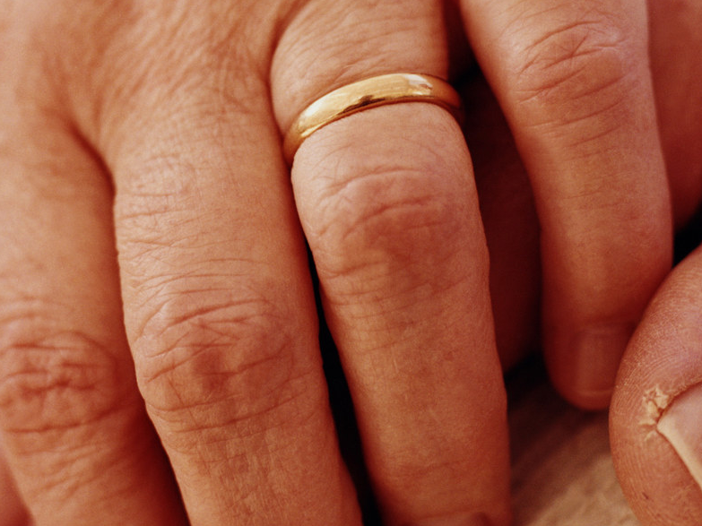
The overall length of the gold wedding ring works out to 20 mm.
